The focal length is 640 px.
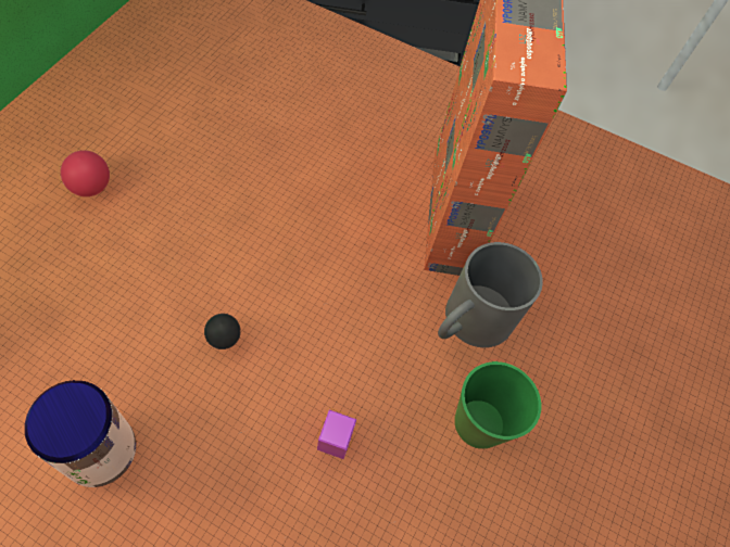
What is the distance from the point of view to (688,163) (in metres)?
1.762

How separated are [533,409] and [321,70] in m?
0.573

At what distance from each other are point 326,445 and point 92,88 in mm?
598

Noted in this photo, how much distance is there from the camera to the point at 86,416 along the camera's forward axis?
1.791 feet

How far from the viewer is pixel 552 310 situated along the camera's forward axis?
0.773m

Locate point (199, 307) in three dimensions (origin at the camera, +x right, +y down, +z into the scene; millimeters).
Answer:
(-191, 39, 727)

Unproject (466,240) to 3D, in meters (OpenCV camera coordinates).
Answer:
(0.112, -0.037, 0.716)

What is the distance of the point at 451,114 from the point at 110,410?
1.615 ft

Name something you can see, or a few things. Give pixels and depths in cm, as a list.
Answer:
- block [336,434]: 63.1 cm
- mug [498,284]: 76.1 cm
- ball [222,331]: 67.5 cm
- can [80,433]: 53.8 cm

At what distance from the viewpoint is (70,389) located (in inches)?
21.89

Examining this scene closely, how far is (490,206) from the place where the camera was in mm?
659

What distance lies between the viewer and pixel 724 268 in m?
0.828

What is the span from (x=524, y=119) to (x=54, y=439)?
19.03 inches

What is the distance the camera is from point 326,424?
2.084 feet

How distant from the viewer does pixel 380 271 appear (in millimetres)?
775
